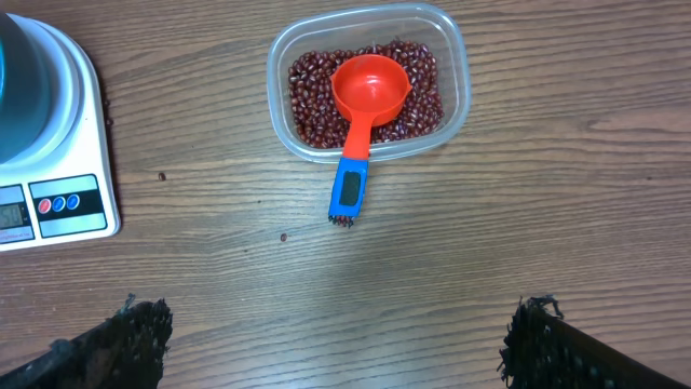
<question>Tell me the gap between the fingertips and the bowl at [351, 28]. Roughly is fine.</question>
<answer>The bowl at [351, 28] is located 26 cm from the end effector's fingertips.</answer>
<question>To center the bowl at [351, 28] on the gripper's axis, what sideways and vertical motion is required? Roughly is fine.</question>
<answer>The sideways and vertical offset from the gripper's axis to the bowl at [351, 28] is 1 cm right and 7 cm up.</answer>
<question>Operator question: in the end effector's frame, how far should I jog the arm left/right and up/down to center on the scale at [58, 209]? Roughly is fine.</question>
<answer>The alignment correction needed for the scale at [58, 209] in the gripper frame is 28 cm left and 8 cm down.</answer>
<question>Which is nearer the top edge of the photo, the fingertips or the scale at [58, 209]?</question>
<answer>The scale at [58, 209] is closer to the top edge than the fingertips.</answer>
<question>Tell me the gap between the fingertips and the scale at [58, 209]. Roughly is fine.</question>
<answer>The scale at [58, 209] is located 37 cm from the end effector's fingertips.</answer>
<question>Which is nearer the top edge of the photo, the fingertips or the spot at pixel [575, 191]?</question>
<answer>The spot at pixel [575, 191] is nearer the top of the photo than the fingertips.</answer>
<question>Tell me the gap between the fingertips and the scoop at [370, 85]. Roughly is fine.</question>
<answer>The scoop at [370, 85] is located 26 cm from the end effector's fingertips.</answer>
